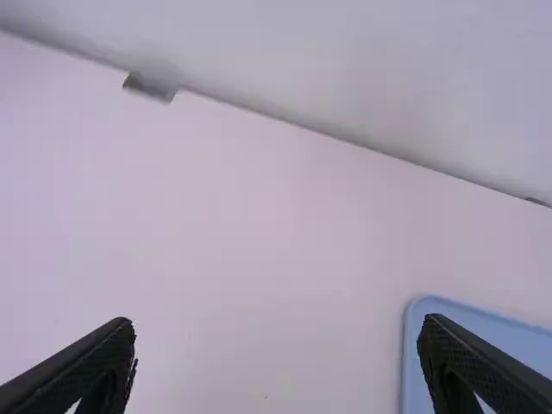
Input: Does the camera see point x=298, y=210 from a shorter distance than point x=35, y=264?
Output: No.
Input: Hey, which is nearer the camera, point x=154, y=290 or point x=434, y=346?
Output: Point x=434, y=346.
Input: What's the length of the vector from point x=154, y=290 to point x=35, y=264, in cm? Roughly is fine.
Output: 11cm.
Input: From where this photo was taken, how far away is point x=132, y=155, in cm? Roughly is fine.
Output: 39cm.
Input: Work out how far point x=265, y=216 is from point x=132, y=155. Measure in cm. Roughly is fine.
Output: 17cm.
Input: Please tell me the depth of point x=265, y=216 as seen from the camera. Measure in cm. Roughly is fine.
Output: 39cm.
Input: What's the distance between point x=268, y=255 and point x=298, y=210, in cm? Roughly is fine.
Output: 7cm.
